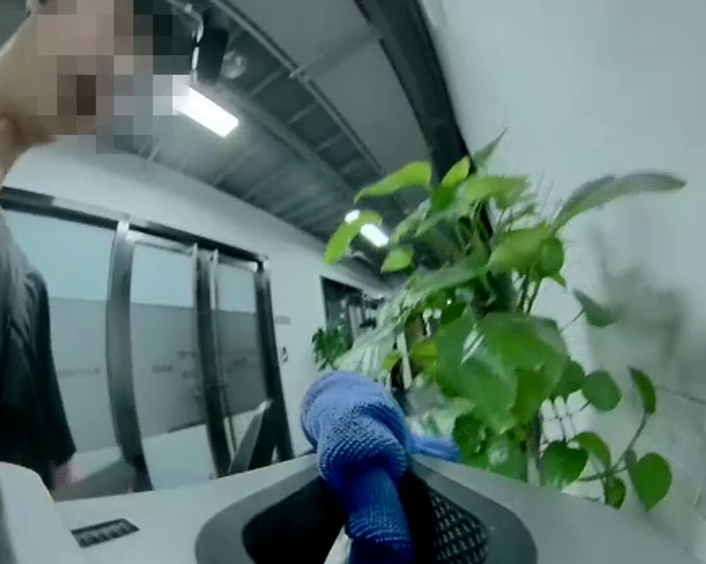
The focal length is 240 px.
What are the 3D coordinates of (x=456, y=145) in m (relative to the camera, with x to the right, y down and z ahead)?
(1.247, -1.759, 2.845)

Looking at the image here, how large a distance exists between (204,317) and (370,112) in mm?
2659

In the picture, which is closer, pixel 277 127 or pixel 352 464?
pixel 352 464

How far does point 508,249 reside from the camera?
0.874 ft

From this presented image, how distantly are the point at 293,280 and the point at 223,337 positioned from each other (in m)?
1.515

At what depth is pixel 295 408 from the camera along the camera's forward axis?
10.055 feet

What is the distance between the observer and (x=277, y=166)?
3.026m

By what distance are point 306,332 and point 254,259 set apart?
1.344 metres

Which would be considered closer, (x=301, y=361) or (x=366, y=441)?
(x=366, y=441)

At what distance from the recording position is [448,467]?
70 mm

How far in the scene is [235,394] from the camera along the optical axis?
250.4cm

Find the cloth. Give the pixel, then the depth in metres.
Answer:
(366, 507), 0.058 metres

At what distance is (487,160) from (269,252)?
3.525 meters

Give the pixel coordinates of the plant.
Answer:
(501,337)

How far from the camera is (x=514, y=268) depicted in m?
0.281

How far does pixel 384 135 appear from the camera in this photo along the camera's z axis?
2.397 meters

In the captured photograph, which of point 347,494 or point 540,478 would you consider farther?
point 540,478

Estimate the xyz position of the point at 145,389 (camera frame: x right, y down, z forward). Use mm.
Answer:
(-1918, 879, 1754)

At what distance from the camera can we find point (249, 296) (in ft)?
10.486
